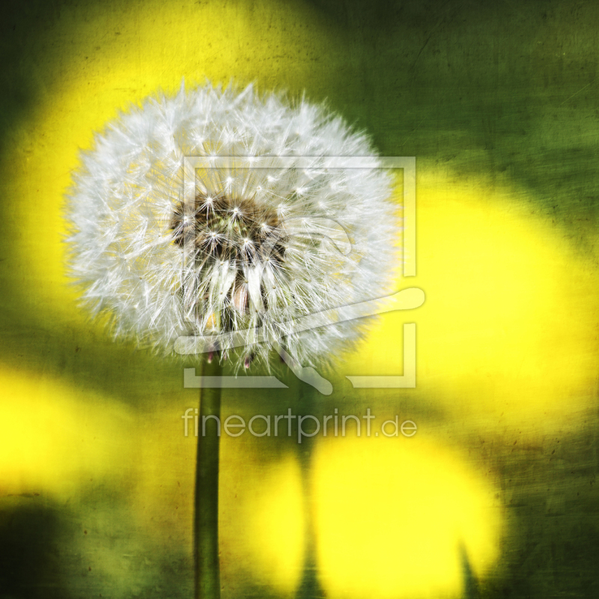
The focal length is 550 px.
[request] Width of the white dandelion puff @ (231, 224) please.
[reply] 4.6 centimetres
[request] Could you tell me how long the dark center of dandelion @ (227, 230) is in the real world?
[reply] 1.5 centimetres
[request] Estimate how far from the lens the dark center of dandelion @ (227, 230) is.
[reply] 7.3 centimetres
